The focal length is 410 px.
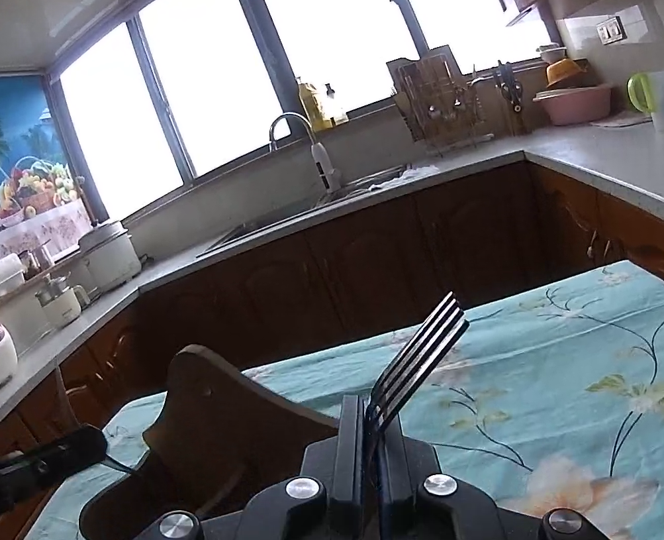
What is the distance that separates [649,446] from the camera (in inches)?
7.24

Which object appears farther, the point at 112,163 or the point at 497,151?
the point at 112,163

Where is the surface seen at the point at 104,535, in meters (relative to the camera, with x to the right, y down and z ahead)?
(-0.112, 0.121, 0.141)

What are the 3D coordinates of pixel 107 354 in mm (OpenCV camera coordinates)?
(-766, 270, 1216)

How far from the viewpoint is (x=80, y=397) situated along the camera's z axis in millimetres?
1048

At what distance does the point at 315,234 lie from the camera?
125.9 centimetres

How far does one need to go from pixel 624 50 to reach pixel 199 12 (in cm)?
190.0

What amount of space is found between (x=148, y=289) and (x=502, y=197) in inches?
49.85

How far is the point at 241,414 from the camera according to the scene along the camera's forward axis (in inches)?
5.39

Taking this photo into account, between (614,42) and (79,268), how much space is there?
2491mm

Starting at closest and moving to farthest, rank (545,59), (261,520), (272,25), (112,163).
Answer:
(261,520) → (545,59) → (272,25) → (112,163)

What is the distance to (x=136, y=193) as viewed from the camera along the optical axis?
2.107 meters

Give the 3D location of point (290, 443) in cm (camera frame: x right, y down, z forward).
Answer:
(-1.5, 5.9, 13.1)

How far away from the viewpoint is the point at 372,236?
4.048 ft

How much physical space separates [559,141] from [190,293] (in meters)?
1.303

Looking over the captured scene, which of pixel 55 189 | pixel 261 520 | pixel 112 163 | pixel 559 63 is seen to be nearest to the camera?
pixel 261 520

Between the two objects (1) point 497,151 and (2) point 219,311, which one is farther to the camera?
(2) point 219,311

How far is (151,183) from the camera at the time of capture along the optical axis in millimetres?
2070

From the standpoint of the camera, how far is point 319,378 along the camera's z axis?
434 millimetres

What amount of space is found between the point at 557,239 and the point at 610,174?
0.444m

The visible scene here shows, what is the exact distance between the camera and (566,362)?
0.299 meters

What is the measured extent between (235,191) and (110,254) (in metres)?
0.668

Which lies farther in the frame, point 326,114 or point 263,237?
point 326,114
